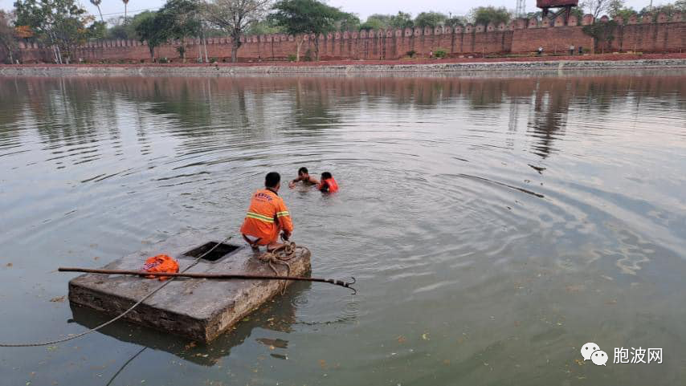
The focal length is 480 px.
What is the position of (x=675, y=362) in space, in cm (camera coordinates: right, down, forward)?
(292, 149, 418)

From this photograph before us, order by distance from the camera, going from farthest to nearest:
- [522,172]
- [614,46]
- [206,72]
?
[206,72] > [614,46] > [522,172]

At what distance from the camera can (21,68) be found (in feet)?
229

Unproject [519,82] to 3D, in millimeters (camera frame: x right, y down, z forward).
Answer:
(13027, -8190, 35156)

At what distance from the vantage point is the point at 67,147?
44.7ft

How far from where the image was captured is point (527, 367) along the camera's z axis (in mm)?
4160

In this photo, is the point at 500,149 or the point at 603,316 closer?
the point at 603,316

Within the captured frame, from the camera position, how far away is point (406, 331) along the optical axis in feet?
15.4

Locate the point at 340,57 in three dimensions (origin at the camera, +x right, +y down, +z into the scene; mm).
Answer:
(-280, -18954, 66438)

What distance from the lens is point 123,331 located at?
15.6 feet

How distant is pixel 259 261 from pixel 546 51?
56741mm

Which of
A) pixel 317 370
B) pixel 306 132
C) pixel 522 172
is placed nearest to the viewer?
pixel 317 370

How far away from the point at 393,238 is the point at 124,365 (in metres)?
3.82

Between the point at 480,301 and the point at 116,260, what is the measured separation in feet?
13.9

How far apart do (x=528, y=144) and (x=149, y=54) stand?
79.0 m

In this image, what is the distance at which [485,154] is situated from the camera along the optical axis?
38.6 ft

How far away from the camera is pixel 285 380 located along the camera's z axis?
4.04 metres

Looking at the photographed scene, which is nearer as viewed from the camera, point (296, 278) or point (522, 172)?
point (296, 278)

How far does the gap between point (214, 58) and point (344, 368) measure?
2992 inches

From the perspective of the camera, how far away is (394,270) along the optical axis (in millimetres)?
5922

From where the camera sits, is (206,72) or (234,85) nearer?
(234,85)

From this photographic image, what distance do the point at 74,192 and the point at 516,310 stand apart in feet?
27.3

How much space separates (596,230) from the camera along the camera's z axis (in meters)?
6.94
